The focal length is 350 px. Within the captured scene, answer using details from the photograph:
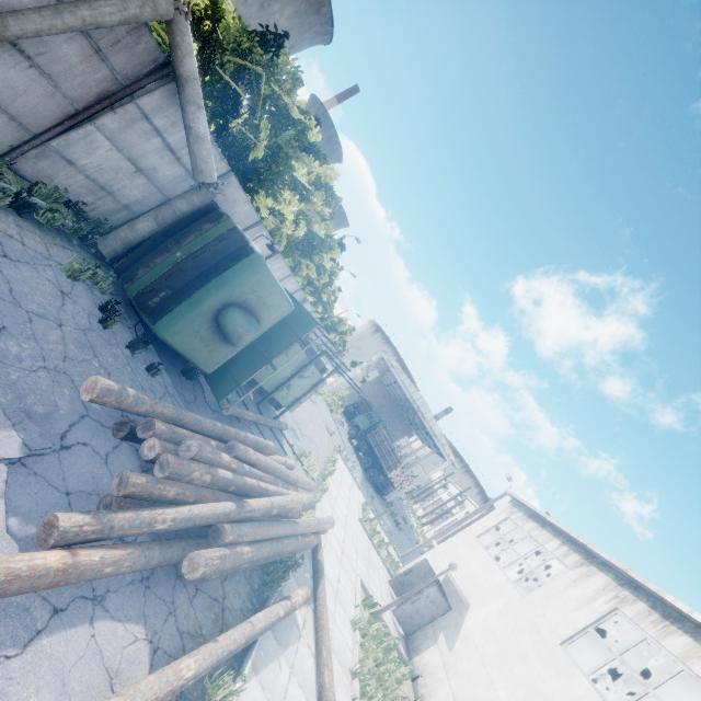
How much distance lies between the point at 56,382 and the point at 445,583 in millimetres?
17607

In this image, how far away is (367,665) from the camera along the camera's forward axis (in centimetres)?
959

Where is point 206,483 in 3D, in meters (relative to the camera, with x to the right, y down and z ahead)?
(-2.32, 2.15, 5.66)

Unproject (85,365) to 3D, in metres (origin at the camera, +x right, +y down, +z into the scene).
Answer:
(-4.37, 0.24, 5.80)

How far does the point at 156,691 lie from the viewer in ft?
11.7

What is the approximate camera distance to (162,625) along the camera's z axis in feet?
14.6

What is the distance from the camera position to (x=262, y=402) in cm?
1325

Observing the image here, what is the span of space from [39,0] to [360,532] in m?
19.8

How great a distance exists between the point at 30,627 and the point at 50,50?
795 cm

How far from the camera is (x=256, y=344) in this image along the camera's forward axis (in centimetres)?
958

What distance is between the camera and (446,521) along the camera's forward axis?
6619 centimetres

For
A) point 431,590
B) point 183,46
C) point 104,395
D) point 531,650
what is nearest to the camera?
point 104,395

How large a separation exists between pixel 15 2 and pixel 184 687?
9.27m

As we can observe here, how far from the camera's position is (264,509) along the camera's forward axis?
21.5 ft

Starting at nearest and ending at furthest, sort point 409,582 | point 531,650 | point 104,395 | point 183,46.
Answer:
point 104,395 → point 183,46 → point 531,650 → point 409,582

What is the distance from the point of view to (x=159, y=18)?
227 inches

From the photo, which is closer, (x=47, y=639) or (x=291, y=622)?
(x=47, y=639)

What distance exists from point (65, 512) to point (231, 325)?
4482 millimetres

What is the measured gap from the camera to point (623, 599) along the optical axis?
1073cm

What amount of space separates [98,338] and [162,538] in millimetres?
3763

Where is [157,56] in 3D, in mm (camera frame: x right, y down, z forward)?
(-3570, -5431, 6473)

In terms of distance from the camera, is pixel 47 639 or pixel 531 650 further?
pixel 531 650

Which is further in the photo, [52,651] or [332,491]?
[332,491]
